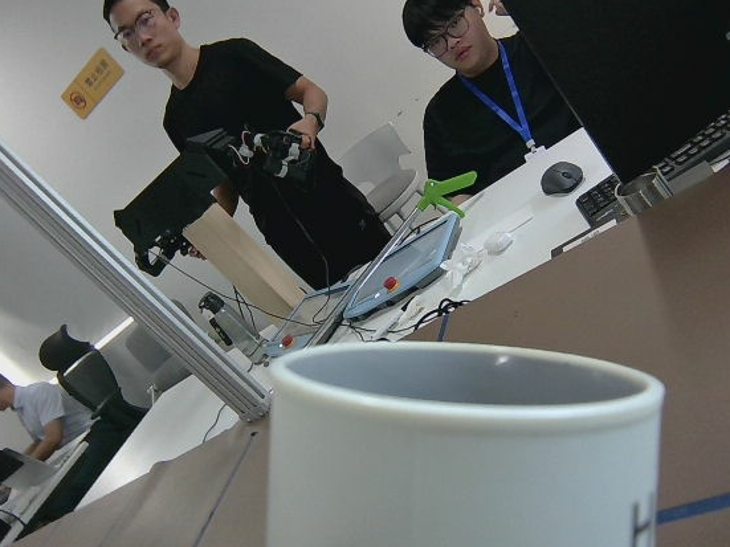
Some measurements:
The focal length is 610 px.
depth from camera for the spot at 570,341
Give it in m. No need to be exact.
About 0.62 metres from the camera.

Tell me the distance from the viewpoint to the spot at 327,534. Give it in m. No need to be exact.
Roughly 0.11 metres from the viewpoint.

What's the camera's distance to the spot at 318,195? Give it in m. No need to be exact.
Around 1.97 metres.

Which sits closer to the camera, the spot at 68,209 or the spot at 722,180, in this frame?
The spot at 722,180 sits closer.

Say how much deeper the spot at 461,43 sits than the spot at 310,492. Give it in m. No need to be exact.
Depth difference is 1.42 metres.

